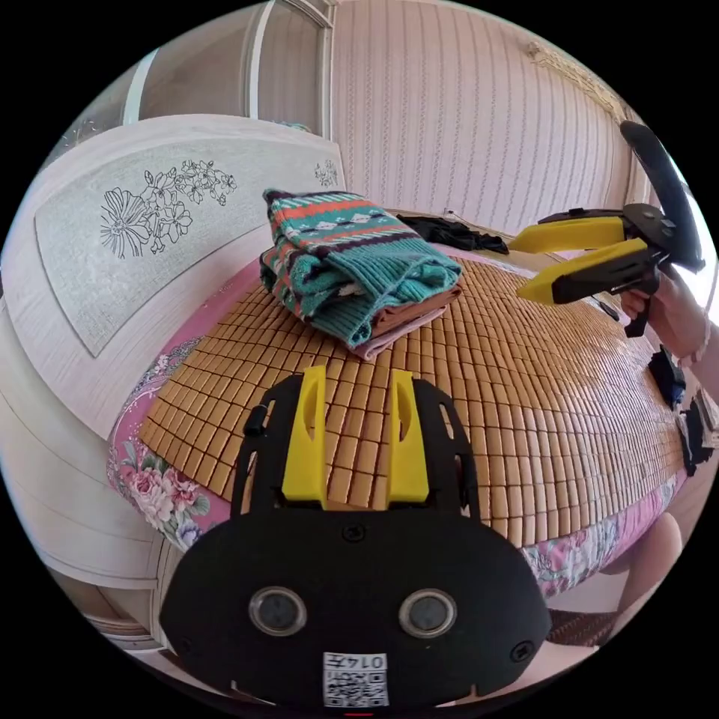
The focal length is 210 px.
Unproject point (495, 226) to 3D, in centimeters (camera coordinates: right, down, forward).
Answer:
(112.8, -116.7, 131.9)

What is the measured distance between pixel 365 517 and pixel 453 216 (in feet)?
6.41

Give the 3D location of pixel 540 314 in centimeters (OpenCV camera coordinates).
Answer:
(53.5, -15.4, 48.1)

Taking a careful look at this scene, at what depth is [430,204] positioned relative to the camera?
4.406 ft

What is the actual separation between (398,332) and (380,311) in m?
0.08

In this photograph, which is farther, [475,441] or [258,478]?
[475,441]

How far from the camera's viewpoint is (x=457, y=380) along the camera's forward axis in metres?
0.31

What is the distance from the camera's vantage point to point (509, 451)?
0.755 feet

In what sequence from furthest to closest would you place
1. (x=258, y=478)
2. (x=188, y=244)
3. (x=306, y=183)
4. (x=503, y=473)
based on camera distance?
1. (x=306, y=183)
2. (x=188, y=244)
3. (x=503, y=473)
4. (x=258, y=478)

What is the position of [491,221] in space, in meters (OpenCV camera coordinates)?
(1.084, -1.197, 1.298)

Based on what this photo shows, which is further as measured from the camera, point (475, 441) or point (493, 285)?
point (493, 285)

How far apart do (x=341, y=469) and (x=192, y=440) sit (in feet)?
0.70

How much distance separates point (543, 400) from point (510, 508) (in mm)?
205

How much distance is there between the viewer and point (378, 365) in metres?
0.33

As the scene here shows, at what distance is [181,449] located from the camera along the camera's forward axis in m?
0.22

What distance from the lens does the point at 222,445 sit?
23.1 cm

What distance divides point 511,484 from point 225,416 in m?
0.40

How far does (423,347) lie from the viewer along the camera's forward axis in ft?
1.19

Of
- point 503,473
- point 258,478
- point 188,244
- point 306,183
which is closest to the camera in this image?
point 258,478

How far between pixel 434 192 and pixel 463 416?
71.07 inches

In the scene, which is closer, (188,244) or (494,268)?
(188,244)

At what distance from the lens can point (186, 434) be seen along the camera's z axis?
23.3 centimetres

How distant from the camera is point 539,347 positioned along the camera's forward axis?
37.3 centimetres
